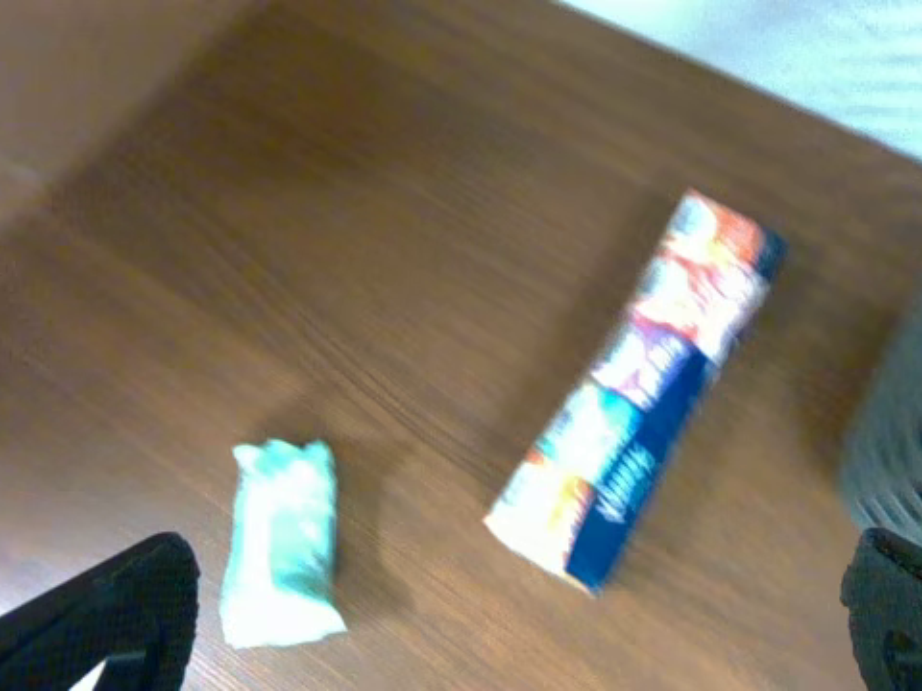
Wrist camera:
The straight-line distance between the gripper tips and the pale green packet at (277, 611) is 12.2 inches.
